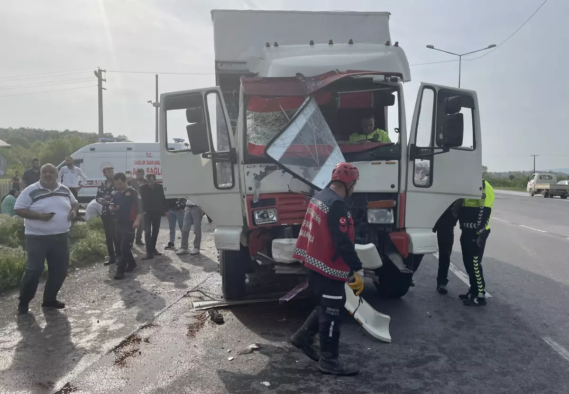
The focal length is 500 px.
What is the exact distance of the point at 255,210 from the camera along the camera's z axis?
548cm

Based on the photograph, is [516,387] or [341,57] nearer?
[516,387]

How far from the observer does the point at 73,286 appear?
24.6 feet

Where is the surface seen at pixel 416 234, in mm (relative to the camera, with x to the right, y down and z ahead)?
(1475, 420, 5578)

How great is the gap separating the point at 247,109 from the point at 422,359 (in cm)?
318

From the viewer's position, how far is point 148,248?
9.91m

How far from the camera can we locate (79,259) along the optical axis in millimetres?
9102

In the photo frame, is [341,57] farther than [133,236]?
No

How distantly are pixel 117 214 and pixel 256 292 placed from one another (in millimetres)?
2962

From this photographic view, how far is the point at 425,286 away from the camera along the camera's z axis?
297 inches

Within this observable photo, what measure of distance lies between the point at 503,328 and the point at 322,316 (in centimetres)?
233

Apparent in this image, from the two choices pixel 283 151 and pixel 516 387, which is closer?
pixel 516 387

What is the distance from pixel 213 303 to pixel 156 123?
114 feet

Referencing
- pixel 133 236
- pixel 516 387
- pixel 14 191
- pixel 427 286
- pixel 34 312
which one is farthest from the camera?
pixel 14 191

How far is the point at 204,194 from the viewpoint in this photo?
594cm

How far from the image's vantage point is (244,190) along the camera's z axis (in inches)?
217

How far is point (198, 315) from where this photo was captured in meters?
5.98

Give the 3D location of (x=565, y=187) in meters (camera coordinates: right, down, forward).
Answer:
(19.99, -0.71, 35.34)

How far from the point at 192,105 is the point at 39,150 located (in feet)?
128

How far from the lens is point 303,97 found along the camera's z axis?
18.3 feet

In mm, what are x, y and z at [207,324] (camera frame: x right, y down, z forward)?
(-868, 1445, 5637)

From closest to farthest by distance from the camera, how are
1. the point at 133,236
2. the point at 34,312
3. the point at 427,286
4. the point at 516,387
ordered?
the point at 516,387 → the point at 34,312 → the point at 427,286 → the point at 133,236

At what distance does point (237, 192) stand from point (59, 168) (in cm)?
1165
